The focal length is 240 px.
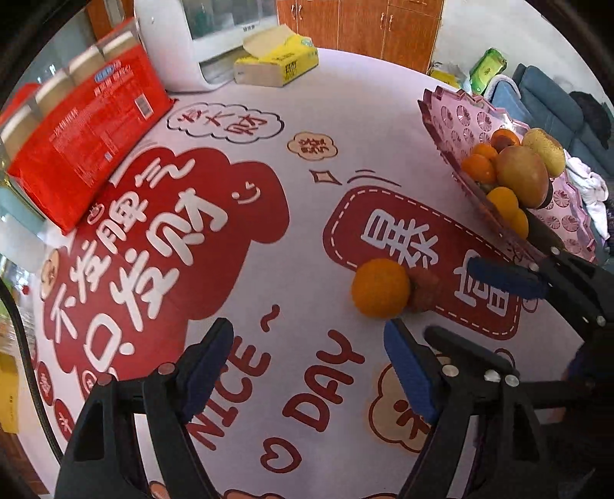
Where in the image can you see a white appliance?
(184,42)

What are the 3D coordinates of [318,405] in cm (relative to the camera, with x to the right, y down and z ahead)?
(0.9, 9.7, 13.6)

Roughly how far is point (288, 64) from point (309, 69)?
0.07m

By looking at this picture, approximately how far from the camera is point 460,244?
0.600 ft

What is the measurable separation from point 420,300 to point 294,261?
0.316 ft

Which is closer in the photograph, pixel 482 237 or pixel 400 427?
pixel 400 427

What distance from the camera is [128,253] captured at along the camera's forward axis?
7.36 inches

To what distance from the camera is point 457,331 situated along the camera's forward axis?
0.499 ft

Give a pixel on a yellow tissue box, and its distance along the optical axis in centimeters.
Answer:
(276, 61), 26.3 centimeters

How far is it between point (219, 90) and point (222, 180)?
248 millimetres

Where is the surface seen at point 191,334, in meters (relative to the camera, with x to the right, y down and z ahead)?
(-0.086, 0.056, 0.157)

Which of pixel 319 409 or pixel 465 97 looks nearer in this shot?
pixel 319 409

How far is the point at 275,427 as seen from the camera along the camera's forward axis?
5.11 inches

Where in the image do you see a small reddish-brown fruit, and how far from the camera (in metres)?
(424,289), 0.141 metres

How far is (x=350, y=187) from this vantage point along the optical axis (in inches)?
8.24

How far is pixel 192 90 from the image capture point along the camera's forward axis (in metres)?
0.31

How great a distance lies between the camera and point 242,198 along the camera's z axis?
207mm

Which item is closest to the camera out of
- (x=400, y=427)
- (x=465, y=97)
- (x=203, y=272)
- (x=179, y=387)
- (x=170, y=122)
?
(x=179, y=387)

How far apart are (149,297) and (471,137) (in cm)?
40.2

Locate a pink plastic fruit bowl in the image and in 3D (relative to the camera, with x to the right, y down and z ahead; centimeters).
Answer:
[456,127], at (18.5, -16.4, 21.2)

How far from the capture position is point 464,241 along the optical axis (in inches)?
7.25
